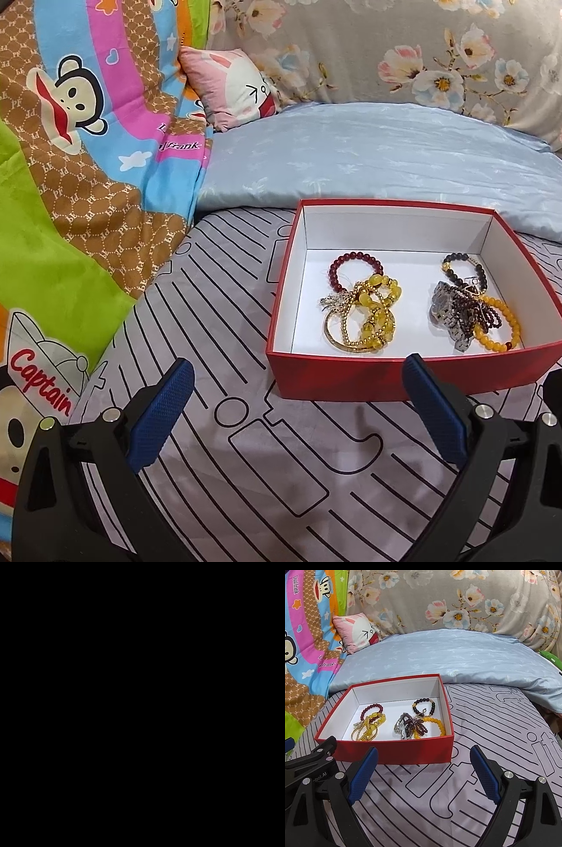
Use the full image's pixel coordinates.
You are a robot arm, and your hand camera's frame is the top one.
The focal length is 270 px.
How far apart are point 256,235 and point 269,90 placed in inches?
33.69

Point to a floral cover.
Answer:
[426,52]

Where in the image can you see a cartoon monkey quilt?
[58,195]

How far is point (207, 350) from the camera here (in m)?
0.220

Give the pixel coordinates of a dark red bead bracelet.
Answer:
[341,266]

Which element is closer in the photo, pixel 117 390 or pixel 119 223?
pixel 117 390

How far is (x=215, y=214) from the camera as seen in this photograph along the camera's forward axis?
1.311 ft

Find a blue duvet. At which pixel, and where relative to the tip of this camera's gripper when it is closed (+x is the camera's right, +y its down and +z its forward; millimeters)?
(383, 160), offset (170, -249, 281)

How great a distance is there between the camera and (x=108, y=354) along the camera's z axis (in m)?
0.223

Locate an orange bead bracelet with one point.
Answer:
[501,322]

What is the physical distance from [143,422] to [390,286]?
0.230 metres

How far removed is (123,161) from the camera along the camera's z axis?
364mm

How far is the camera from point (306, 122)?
689 mm

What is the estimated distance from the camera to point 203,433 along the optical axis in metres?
0.166

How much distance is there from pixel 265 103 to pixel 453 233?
862mm

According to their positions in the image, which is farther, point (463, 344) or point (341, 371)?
point (463, 344)

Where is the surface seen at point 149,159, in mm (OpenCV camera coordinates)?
(-228, -208, 384)

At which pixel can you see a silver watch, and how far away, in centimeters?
[447, 318], 19.7 centimeters

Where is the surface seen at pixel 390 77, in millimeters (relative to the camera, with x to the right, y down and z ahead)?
(402, -782, 727)

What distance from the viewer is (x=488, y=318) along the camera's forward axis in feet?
0.594

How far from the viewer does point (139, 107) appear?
1.433ft

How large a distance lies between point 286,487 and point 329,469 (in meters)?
0.031

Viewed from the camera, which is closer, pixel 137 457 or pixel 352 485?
pixel 137 457
